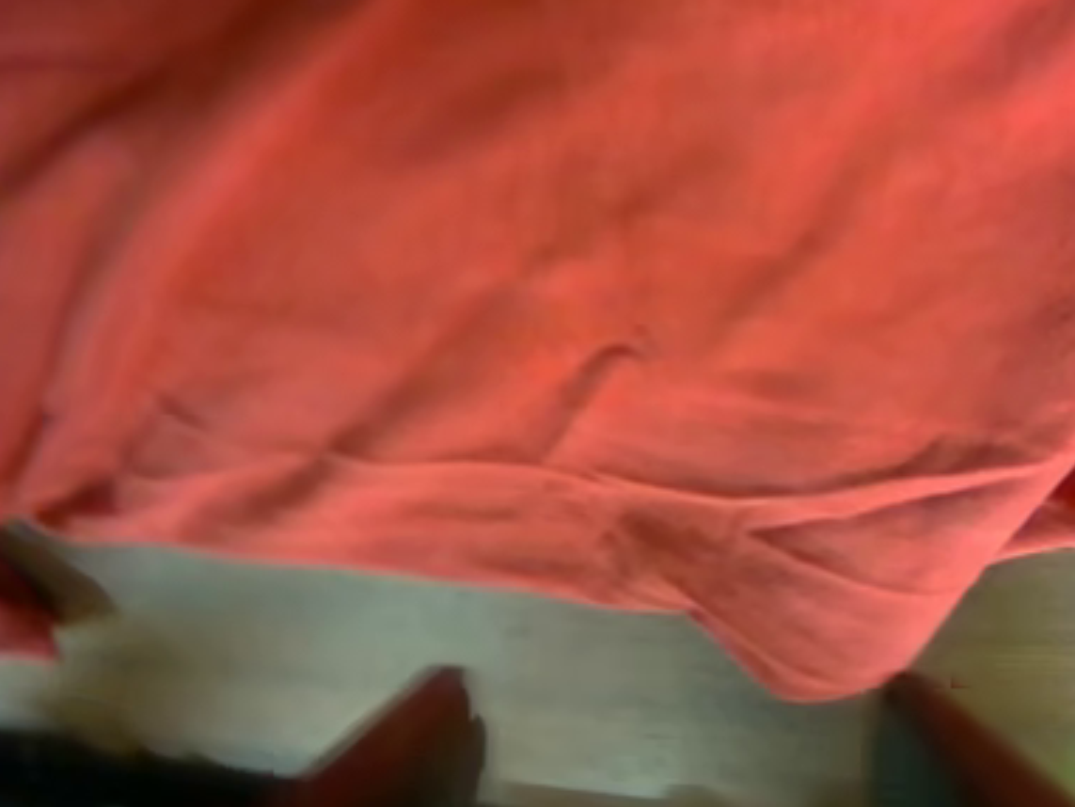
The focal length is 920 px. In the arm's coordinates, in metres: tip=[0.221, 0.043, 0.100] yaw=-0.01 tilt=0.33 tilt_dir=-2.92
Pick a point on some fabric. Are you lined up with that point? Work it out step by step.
Fabric: pixel (732, 252)
Spot straight below the gripper: (838, 327)
Offset right in the image ~ -0.022 m
Offset up in the image ~ 0.011 m
Image right, in the arm's axes = (cos(yaw), sin(yaw)) = (cos(-0.01), sin(-0.01)) = (1.000, -0.010)
Image up, in the arm's axes = (-sin(yaw), cos(yaw)) = (0.010, 1.000)
Move = offset right * image right + offset up * image up = -0.022 * (1.000, -0.010) + 0.011 * (0.010, 1.000) = (-0.022, 0.011) m
Target = tip + move = (0.221, 0.043) + (-0.022, 0.011) = (0.199, 0.054) m
Distance to move = sqrt((-0.022)**2 + 0.011**2) = 0.025 m
Lined up (within 0.02 m)? 0.025 >= 0.02, so no
